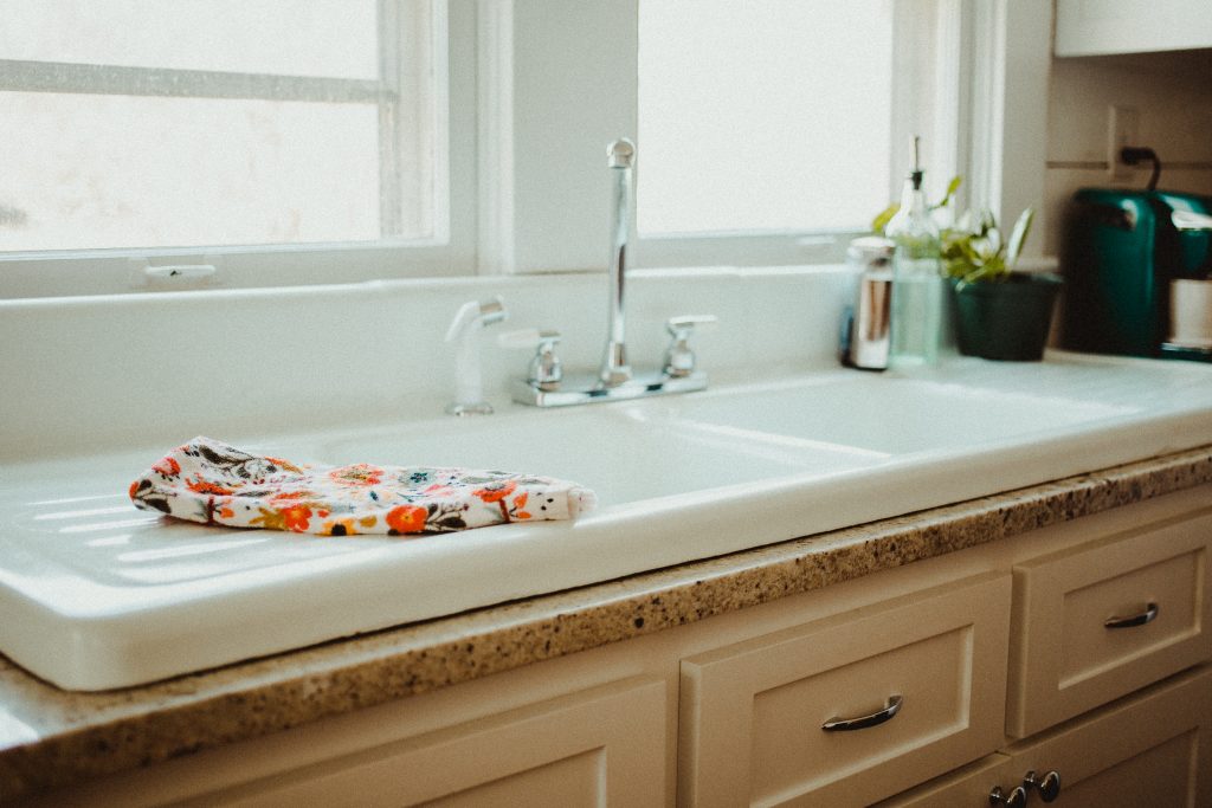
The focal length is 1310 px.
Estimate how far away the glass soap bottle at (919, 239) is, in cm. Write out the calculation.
Endpoints: (914, 136), (916, 367)
Real span ≈ 34.3 cm
Apparent span = √((916 − 914)² + (367 − 136)²) = 231 px
Distance from the camera = focal length × real span / apparent span = 1310 × 34.3 / 231 = 194.5 cm
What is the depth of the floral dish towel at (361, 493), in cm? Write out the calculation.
Endpoints: (141, 473), (572, 520)
Real span ≈ 31.6 cm
Apparent span = √((572 − 141)² + (520 − 473)²) = 434 px
Distance from the camera = focal length × real span / apparent span = 1310 × 31.6 / 434 = 95.4 cm
